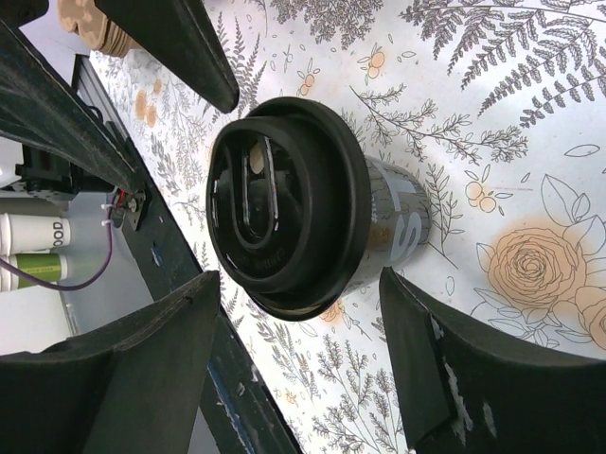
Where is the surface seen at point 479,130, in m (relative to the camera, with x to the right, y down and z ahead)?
(0.093, -0.053, 0.195)

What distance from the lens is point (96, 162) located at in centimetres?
11.6

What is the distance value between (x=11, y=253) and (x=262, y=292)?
0.866 metres

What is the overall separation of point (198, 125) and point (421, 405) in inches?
14.59

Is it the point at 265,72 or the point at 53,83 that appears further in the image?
the point at 265,72

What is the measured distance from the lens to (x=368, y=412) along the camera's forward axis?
255 mm

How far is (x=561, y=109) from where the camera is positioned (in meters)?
0.168

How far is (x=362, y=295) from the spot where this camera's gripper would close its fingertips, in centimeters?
11.6

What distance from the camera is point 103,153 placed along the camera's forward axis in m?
0.112

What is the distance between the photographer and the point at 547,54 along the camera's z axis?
0.172 meters

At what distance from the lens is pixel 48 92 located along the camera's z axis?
10.0 cm

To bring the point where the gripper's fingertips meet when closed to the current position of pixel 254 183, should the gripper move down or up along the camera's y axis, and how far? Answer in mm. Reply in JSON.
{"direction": "up", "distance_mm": 38}

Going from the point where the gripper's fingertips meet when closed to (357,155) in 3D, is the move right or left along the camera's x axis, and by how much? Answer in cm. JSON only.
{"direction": "right", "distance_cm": 2.1}

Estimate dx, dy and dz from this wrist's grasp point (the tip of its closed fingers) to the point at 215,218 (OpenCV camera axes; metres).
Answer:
(-0.040, -0.025, 0.027)

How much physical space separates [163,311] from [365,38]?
0.220 metres

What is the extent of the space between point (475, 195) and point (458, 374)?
145 millimetres

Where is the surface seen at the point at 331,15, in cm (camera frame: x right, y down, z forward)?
(2.0, -15.3, 26.1)

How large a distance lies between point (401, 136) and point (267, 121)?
0.117 meters

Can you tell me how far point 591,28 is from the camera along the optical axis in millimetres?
160

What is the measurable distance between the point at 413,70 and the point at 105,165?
0.181 meters

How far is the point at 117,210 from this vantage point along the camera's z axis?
58.4cm

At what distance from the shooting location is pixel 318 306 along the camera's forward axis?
14.9cm

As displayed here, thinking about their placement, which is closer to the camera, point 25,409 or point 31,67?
point 25,409

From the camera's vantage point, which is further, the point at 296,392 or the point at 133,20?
the point at 296,392

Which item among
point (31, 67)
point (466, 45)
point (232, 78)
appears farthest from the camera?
point (466, 45)

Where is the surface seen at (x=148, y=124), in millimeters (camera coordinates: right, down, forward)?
(-206, -142, 491)

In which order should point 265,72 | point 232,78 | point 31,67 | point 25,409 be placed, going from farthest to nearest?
point 265,72 → point 232,78 → point 31,67 → point 25,409
